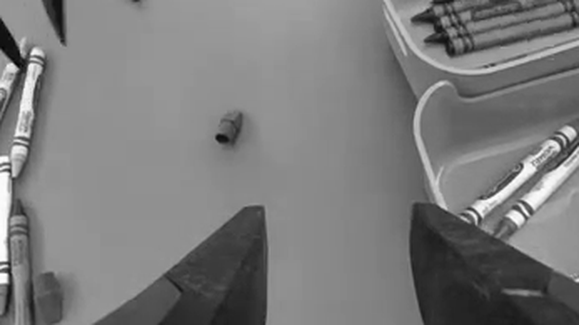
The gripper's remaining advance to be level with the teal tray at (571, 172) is 139 mm.
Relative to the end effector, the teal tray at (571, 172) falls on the right.
